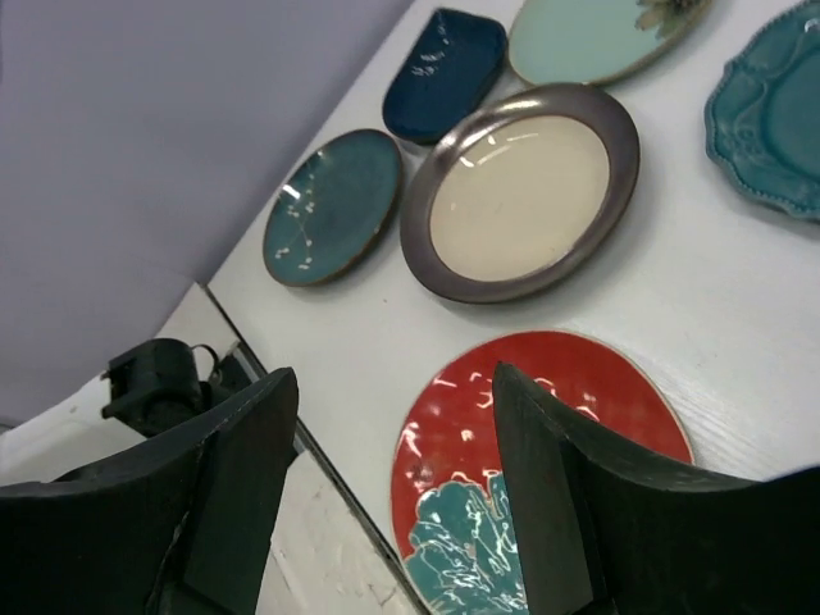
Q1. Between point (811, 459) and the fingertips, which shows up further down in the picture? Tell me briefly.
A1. In the picture, point (811, 459) appears further down.

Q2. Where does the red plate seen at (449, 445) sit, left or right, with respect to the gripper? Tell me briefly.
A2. Confirmed: right.

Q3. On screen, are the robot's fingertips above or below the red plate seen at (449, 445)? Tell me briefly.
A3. The robot's fingertips appear above the red plate seen at (449, 445) in the image.

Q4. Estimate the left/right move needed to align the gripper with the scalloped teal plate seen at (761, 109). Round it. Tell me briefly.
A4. 25 centimetres right, approximately.

